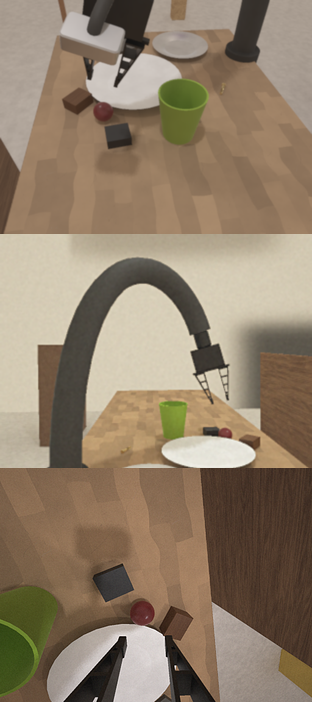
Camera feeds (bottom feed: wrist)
The distance from the camera to the ball at <142, 613> is 8.2 inches.
Ranking the block at <113, 582> and the cup at <33, 625> by depth, the farther comes out as the block.
As the crow flies, the spot at <238, 654> to the spot at <248, 632> is 12.4 inches.
